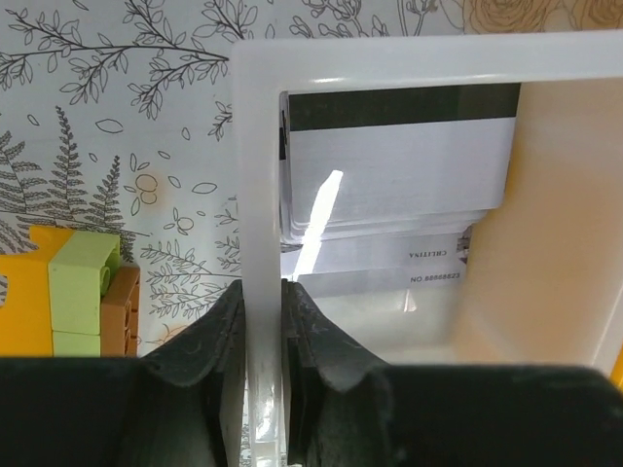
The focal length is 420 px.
closer to camera: the point at (x=419, y=135) or the point at (x=499, y=250)?
point at (x=419, y=135)

If I'm looking through this camera, how far away is the point at (x=78, y=133)? Report lengths in inches. A rough figure will do. Digits only.
6

Range to the point at (x=573, y=186)? Report lengths in inches. A rough figure will do. Digits only.
6

Is the point at (x=217, y=115) less than 10 inches from the camera?
yes

